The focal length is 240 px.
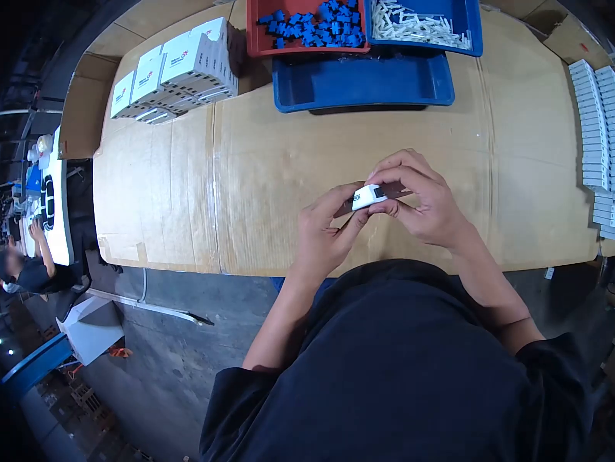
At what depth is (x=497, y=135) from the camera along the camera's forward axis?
1.218 feet

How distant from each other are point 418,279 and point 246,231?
359 mm

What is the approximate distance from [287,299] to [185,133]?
1.494ft

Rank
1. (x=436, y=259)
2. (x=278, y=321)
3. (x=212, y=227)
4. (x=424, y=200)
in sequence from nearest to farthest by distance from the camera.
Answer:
(x=424, y=200) < (x=278, y=321) < (x=436, y=259) < (x=212, y=227)

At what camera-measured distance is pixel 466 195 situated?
1.353 ft

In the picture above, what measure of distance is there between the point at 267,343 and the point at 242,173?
339mm

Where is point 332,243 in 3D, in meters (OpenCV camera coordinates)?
(0.031, 0.016, 0.302)

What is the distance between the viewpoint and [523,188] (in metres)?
0.378

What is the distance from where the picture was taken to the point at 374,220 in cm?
46.0

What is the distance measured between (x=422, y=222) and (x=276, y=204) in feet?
1.011

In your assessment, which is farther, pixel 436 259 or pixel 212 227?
pixel 212 227

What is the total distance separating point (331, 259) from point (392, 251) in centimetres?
19.8

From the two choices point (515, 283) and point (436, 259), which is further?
point (515, 283)

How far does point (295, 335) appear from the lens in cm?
36.0

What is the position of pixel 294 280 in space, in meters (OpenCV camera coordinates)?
(-0.019, 0.071, 0.341)

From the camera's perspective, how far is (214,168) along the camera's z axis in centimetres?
49.3

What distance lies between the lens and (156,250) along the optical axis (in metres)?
0.561

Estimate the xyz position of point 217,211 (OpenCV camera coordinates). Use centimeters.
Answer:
(-20.5, -4.5, 51.1)

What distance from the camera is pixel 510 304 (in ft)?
0.875

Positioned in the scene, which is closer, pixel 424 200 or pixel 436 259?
pixel 424 200

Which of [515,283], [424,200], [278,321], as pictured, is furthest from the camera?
[515,283]

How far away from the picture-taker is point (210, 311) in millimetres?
1418

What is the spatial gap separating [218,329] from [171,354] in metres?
0.736
